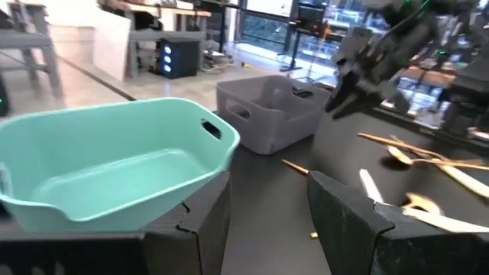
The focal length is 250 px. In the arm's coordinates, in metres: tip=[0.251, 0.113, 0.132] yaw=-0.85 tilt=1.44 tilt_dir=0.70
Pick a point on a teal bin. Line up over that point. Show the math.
Teal bin: at (104, 164)
Where the gripper would land: below the picture
Gap right in the picture ~ -0.168 m
Gap up in the picture ~ 0.166 m
Picture right, in the arm's axes = (cos(yaw), sin(yaw)) = (cos(-0.85), sin(-0.85)) = (0.660, -0.751)
Picture up, in the arm's axes = (-sin(yaw), cos(yaw)) = (0.751, 0.660)
Move = gap right * picture right + gap up * picture up = -0.168 * (0.660, -0.751) + 0.166 * (0.751, 0.660) = (0.014, 0.236) m
New position = tip + move = (0.251, 0.113) + (0.014, 0.236) = (0.265, 0.349) m
Distance to move = sqrt(0.014**2 + 0.236**2) = 0.236 m
Lined up before moving (within 0.02 m)? 0.236 >= 0.02, so no
